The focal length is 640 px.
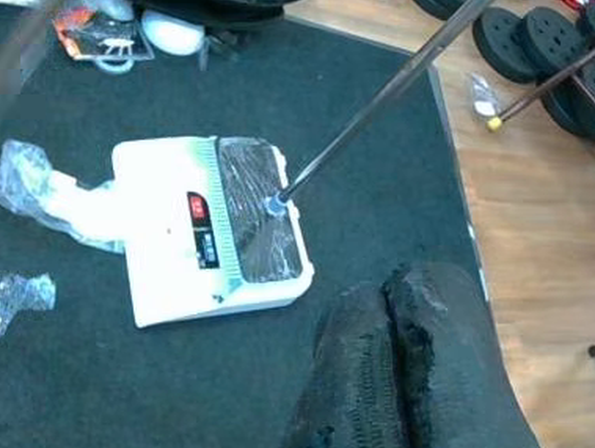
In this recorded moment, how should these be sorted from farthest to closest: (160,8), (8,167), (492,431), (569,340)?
(569,340) → (160,8) → (8,167) → (492,431)

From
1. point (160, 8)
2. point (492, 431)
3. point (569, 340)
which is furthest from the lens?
point (569, 340)

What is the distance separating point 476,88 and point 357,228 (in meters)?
0.523

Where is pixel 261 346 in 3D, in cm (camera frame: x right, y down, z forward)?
(-4.6, 16.4, 87.7)

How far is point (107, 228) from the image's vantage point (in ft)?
2.759

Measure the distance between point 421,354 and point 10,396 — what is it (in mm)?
745

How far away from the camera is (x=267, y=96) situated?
106.7 cm

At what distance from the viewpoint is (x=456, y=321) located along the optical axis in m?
0.076

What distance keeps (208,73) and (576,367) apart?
82.8cm

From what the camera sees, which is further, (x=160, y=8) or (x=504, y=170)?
(x=504, y=170)

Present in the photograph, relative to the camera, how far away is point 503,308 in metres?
1.112

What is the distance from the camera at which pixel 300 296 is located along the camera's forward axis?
3.074 ft

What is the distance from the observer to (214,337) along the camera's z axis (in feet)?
2.796

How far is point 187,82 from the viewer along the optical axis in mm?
1005

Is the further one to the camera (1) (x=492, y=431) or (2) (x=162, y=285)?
(2) (x=162, y=285)

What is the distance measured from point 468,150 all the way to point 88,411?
2.791ft

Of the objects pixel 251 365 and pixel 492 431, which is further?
pixel 251 365

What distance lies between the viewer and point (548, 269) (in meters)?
1.213

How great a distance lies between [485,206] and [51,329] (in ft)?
2.623

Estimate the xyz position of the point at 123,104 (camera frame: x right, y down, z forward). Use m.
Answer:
(-0.248, -0.173, 0.936)

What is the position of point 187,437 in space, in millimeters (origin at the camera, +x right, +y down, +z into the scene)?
(-128, 253, 785)

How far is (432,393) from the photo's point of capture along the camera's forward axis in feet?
0.221

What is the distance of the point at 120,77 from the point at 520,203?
79.8 centimetres
